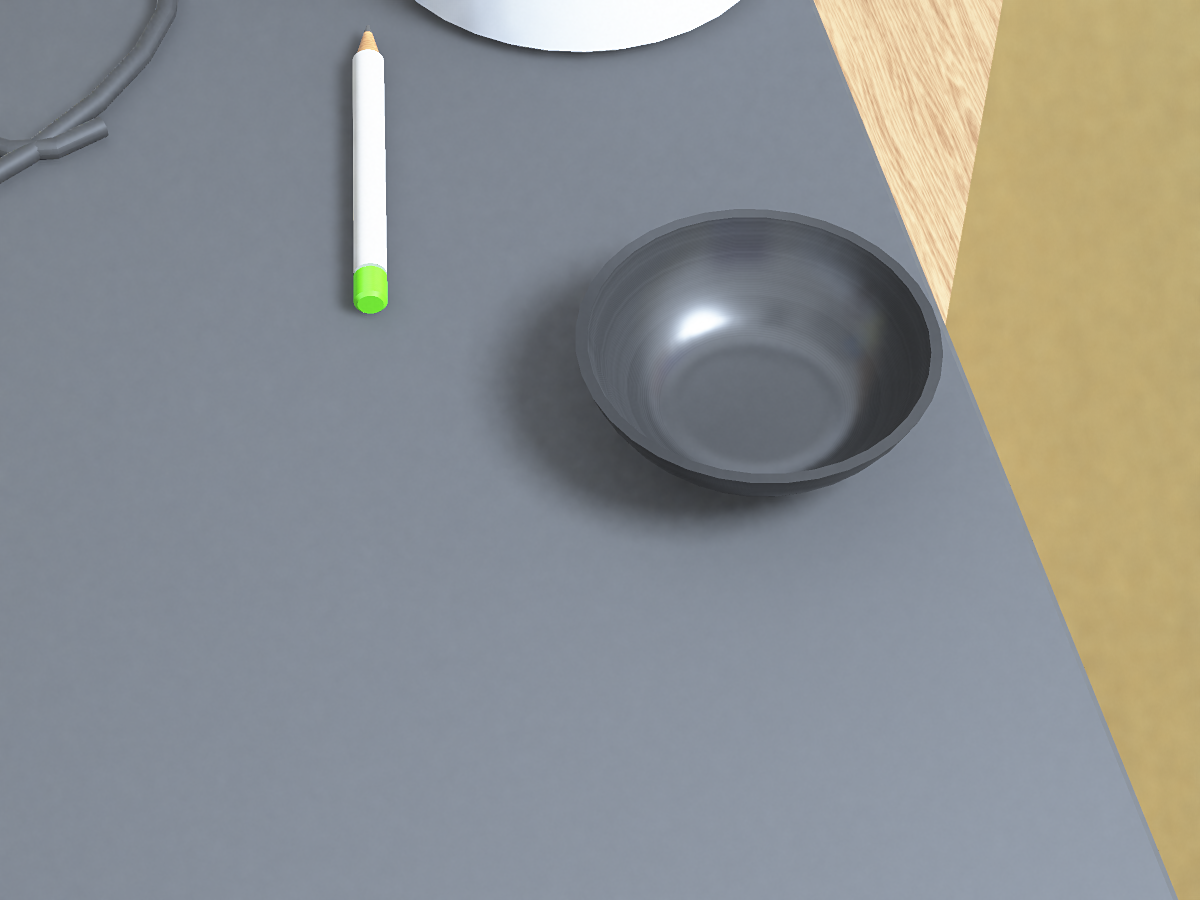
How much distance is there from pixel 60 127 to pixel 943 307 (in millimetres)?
1260

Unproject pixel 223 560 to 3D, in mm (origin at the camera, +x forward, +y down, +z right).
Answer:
(713, 27, -94)

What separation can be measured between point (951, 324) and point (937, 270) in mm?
469

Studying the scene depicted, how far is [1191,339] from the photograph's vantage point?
121.6 cm

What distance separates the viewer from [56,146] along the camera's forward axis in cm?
79.7

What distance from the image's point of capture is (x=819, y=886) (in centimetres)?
65.8

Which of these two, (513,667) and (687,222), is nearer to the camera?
(513,667)

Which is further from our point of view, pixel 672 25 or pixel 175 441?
pixel 672 25

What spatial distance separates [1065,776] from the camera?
0.679m

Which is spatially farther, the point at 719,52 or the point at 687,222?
the point at 719,52

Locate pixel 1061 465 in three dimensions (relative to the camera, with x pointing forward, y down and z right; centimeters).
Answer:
(141.2, 0.8, 22.7)

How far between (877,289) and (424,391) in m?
0.121

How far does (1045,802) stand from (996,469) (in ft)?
0.332

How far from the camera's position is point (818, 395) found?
748 millimetres

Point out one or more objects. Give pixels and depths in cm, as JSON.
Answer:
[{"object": "bowl", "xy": [758, 350], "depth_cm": 75.7}]

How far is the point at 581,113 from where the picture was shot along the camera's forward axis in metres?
0.819

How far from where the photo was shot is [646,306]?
29.56 inches

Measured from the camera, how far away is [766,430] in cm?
74.0
